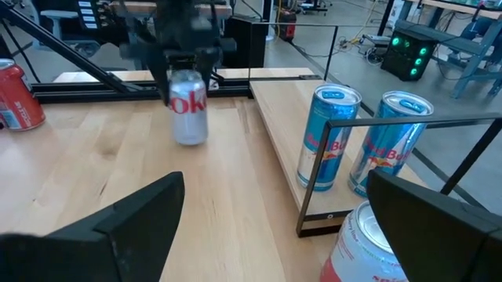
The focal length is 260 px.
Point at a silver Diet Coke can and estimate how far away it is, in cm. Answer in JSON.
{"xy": [187, 87], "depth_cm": 40.9}
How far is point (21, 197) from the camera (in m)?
0.368
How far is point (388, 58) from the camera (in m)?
3.190
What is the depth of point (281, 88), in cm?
61.0
